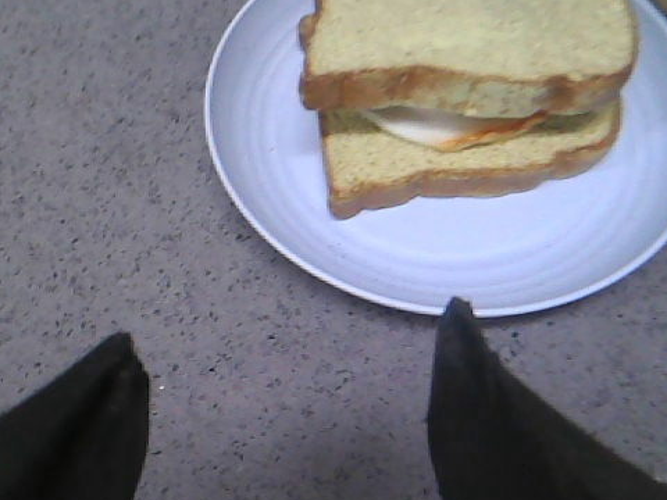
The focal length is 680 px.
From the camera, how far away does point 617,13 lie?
0.997 feet

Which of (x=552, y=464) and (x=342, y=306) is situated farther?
(x=342, y=306)

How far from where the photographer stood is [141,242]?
0.318 meters

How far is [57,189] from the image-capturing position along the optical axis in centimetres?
33.3

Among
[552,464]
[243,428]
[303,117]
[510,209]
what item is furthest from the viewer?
[303,117]

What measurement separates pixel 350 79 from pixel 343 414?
0.136m

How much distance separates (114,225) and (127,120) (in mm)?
64

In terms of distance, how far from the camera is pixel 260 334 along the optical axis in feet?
0.968

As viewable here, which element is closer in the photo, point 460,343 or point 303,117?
point 460,343

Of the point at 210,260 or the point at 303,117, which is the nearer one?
the point at 210,260

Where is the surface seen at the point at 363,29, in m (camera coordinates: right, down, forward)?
(0.013, -0.095, 0.294)

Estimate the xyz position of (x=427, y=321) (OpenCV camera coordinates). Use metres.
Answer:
(0.040, 0.031, 0.297)

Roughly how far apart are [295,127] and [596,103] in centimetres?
14.0

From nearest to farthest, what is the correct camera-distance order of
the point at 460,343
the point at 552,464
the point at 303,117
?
the point at 552,464, the point at 460,343, the point at 303,117

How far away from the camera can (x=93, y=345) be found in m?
0.294

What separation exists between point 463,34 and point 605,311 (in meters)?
0.133

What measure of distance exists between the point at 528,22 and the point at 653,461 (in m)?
0.184

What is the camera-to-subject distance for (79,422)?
0.088 m

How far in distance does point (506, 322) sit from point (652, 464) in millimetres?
74

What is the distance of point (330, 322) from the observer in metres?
0.297

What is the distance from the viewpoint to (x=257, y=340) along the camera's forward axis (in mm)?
294

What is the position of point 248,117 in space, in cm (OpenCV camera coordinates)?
(-4.3, -6.6, 33.7)

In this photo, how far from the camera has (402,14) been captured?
0.987ft
